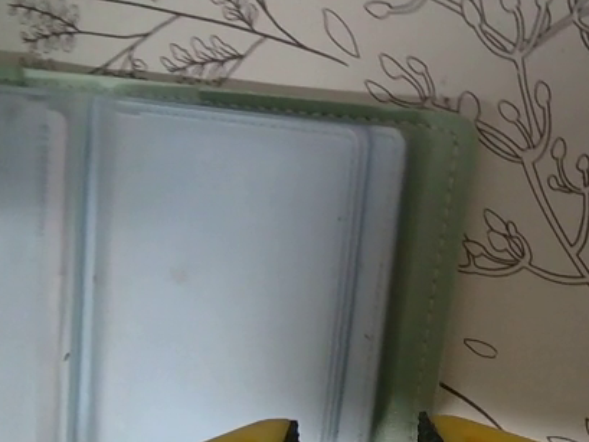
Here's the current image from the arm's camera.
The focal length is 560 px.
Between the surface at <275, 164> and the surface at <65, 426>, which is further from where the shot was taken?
The surface at <65, 426>
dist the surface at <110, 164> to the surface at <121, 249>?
19 millimeters
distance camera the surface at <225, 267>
120 millimeters
